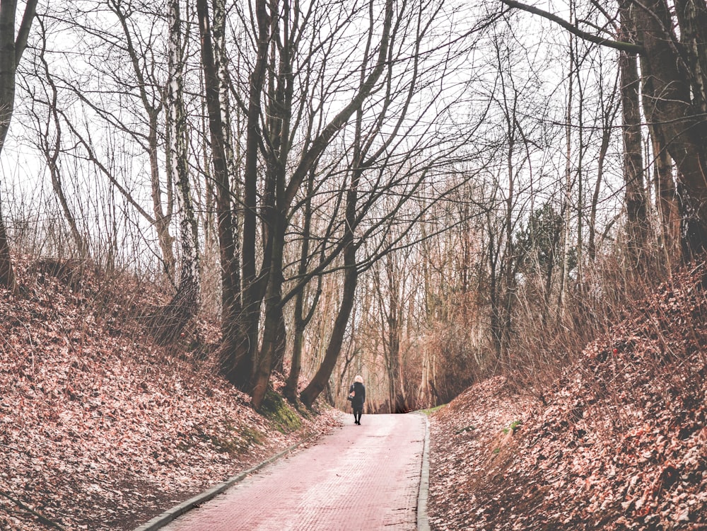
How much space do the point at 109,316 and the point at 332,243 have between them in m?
5.81

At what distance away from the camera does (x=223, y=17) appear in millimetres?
14305

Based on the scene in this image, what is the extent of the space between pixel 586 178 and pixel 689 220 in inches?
237

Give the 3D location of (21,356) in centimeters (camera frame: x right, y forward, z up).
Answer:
(-569, 1055, -156)

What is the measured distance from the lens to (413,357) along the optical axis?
113ft

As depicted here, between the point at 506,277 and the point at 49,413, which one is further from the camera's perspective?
the point at 506,277

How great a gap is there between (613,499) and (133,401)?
8670 mm

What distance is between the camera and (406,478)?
1165 centimetres

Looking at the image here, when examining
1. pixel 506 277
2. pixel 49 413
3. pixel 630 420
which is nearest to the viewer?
pixel 630 420

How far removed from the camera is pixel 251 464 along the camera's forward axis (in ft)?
41.1

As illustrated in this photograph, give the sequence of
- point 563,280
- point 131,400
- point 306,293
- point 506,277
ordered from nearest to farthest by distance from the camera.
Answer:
1. point 131,400
2. point 563,280
3. point 506,277
4. point 306,293

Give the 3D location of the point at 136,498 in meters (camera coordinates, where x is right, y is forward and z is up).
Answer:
(-3.03, 8.59, -3.24)

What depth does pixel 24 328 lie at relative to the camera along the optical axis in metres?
11.4

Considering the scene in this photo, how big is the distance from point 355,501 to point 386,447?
22.0 feet

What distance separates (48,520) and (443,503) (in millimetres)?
5571

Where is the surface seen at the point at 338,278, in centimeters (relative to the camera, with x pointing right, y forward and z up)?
(-84, 3409, -72)

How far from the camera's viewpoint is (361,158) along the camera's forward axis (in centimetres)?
1666

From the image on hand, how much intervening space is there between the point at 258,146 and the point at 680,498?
15.1 meters

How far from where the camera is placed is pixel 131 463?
9.58m

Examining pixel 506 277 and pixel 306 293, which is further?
pixel 306 293

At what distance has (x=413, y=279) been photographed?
34.0 meters

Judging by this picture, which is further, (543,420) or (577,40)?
(577,40)

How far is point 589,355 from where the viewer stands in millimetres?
9891
